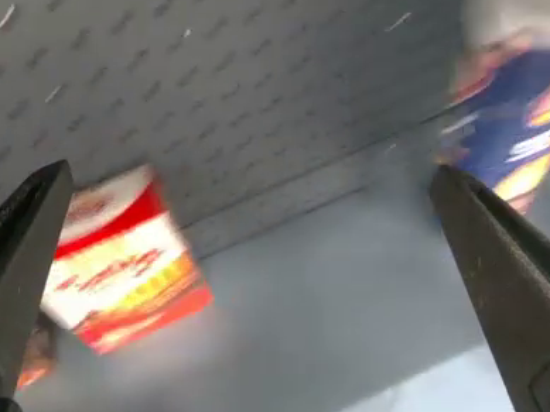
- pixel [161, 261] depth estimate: 32.5 cm.
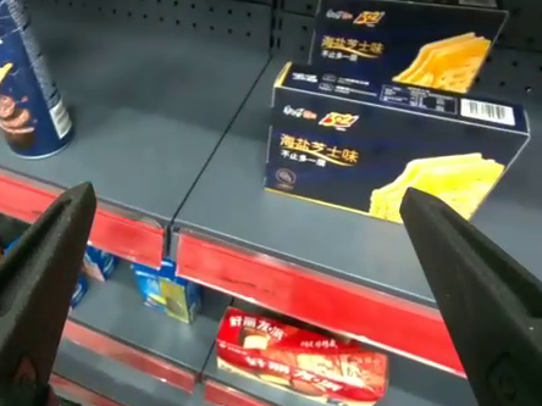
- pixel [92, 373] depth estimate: 95.9 cm.
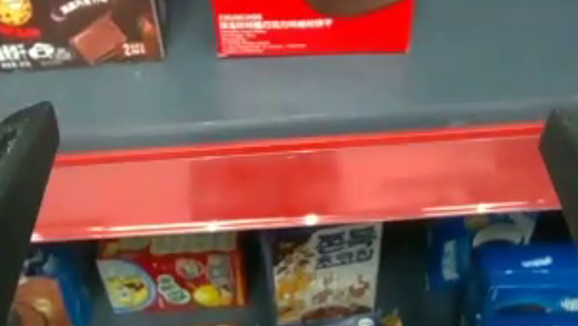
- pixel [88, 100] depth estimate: 30.2 cm.
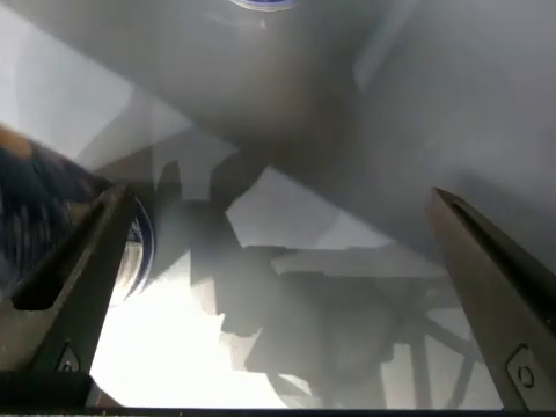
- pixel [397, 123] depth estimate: 20.3 cm.
